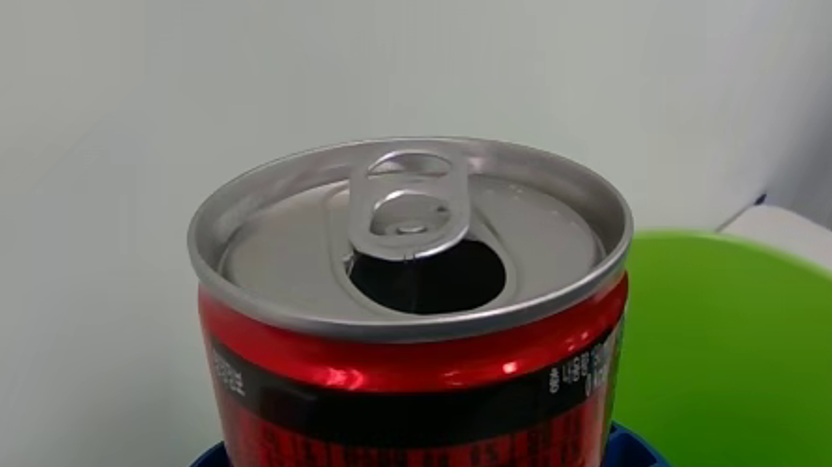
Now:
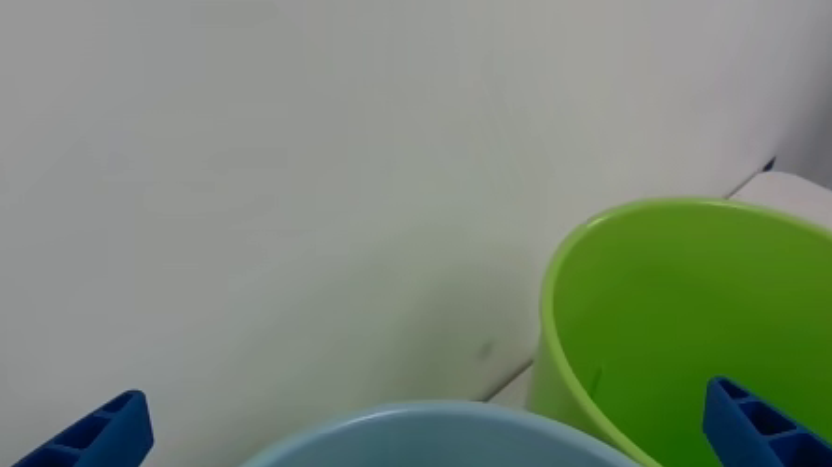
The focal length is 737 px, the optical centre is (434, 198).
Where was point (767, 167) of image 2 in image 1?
[759, 200]
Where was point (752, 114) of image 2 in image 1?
[744, 149]
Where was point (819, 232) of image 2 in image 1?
[806, 267]
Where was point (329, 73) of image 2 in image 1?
[336, 101]
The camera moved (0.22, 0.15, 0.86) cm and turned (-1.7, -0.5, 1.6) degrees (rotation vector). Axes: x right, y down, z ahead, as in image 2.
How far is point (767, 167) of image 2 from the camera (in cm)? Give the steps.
Match in image 1: (759, 200)
Lens distortion: small
Corrected for the turn = (759, 200) rotated by (1.7, 0.5, -1.6) degrees = (767, 169)
Parallax in y = 169 - 167 = 2 px, too small to triangulate
Estimated depth ≈ 77.5 cm
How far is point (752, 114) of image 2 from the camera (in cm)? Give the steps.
Match in image 1: (744, 149)
Lens distortion: small
Corrected for the turn = (744, 149) rotated by (1.7, 0.5, -1.6) degrees = (751, 118)
Parallax in y = 118 - 114 = 4 px, too small to triangulate
Estimated depth ≈ 64.5 cm
